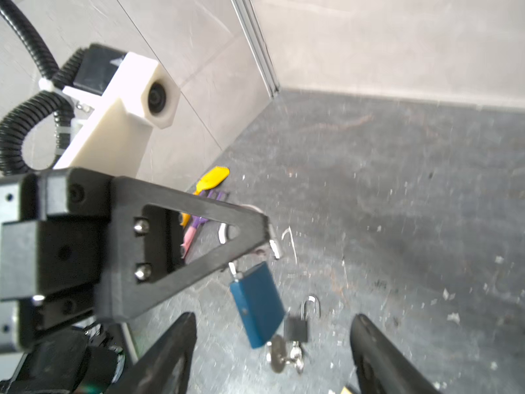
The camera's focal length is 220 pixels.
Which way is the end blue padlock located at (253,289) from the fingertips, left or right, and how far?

1.0 cm left.

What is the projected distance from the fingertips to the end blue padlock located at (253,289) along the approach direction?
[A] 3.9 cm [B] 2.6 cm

B

